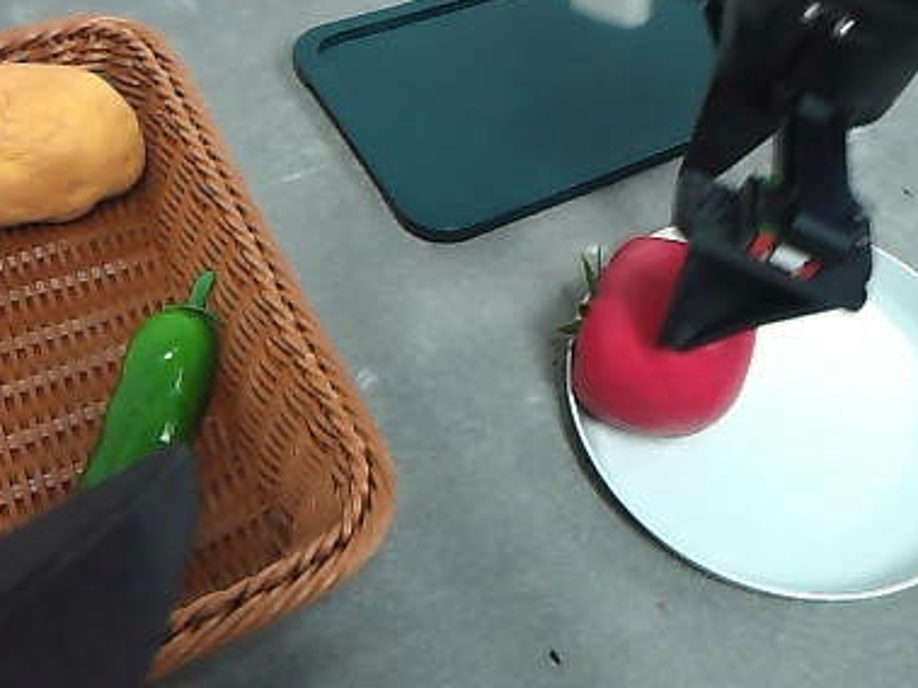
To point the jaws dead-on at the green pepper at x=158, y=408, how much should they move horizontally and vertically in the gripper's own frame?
Go 16.1 cm left and 13.4 cm down.
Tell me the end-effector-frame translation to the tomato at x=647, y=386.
The gripper should go 1.4 cm right, 13.8 cm down and 25.9 cm forward.
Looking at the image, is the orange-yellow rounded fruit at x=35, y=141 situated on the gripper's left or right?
Hmm, left.
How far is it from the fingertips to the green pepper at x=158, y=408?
approx 31.6 cm
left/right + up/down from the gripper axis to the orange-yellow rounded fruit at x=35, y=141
Move 22.6 cm left and 5.8 cm down.
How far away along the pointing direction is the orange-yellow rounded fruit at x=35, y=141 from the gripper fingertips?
31.0 cm from the fingertips.
